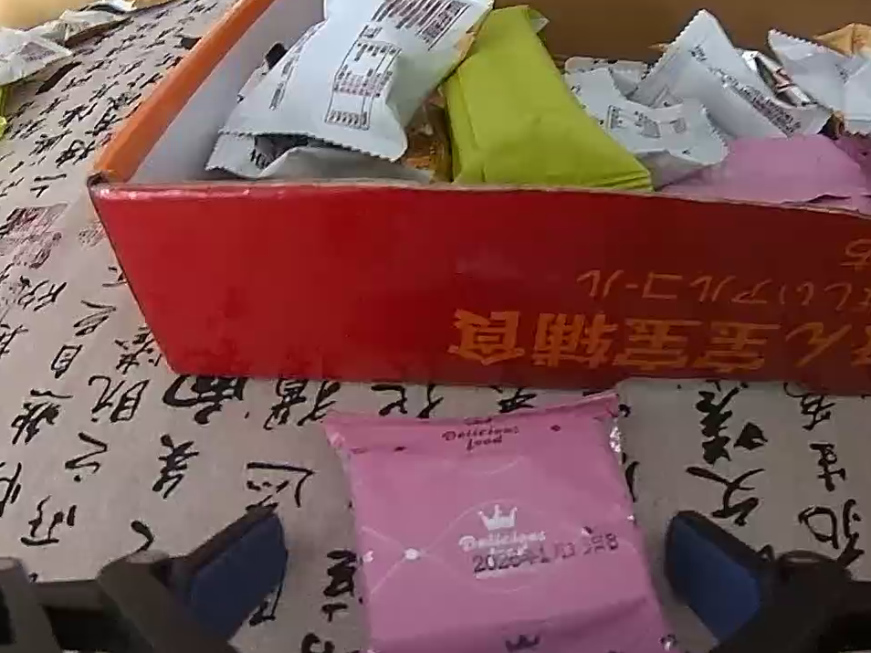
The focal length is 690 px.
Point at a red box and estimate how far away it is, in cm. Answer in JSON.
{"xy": [581, 300], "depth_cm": 15.9}
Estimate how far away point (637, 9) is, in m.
0.31
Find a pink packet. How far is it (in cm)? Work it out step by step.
Pixel: (500, 553)
Endpoints: (358, 571), (644, 548)
Size in the image = sqrt((644 - 358)^2 + (571 - 548)^2) = 287 px
Real size: about 5.9 cm
Depth = focal length * real size / size in the image = 690 * 5.9 / 287 = 14.2 cm
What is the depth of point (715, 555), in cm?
11.9
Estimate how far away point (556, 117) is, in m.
0.16
